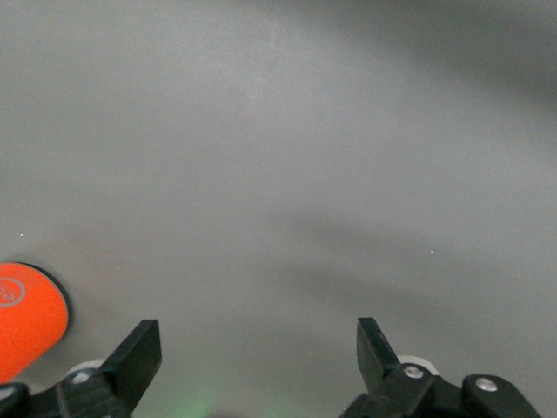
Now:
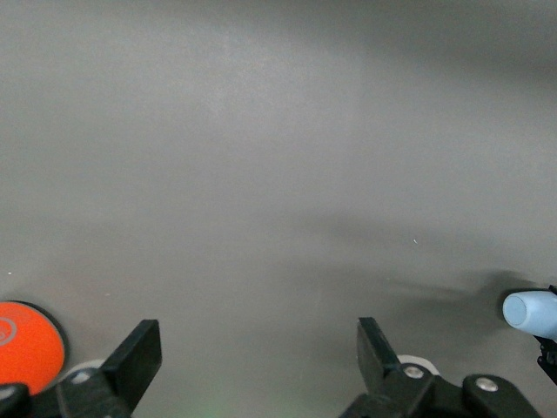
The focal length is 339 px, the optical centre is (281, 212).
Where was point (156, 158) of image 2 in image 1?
[186, 138]
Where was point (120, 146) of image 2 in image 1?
[151, 121]
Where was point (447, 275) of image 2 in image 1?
[457, 289]
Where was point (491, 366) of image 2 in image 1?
hidden
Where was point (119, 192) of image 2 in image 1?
[144, 167]
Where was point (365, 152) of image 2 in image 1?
[396, 159]
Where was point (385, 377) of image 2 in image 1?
on the gripper
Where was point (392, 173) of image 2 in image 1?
[419, 183]
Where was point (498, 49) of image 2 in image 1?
[542, 73]
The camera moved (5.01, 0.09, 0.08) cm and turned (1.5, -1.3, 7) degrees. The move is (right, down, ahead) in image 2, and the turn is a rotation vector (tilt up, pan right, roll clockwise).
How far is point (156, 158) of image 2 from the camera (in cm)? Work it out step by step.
In image 1: (186, 138)
Lens distortion: small
Without the rotation = (186, 138) rotated by (-1.5, 1.3, -7) degrees = (187, 159)
Disparity in x = 187 - 156 = 31 px
Pixels from centre = 187 - 281 = -94 px
Depth = (focal length * move right - pixels from centre * move ahead) / disparity = (339 * 5.01 - (-94) * 0.08) / 31 = (1698.39 - (-7.52)) / 31 = 1705.91 / 31 = 55.0 cm
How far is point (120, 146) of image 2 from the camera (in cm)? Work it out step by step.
In image 1: (151, 121)
Lens distortion: small
Without the rotation = (151, 121) rotated by (-1.5, 1.3, -7) degrees = (151, 147)
Disparity in x = 151 - 120 = 31 px
Pixels from centre = 151 - 281 = -130 px
Depth = (focal length * move right - pixels from centre * move ahead) / disparity = (339 * 5.01 - (-130) * 0.08) / 31 = (1698.39 - (-10.4)) / 31 = 1708.79 / 31 = 55.1 cm
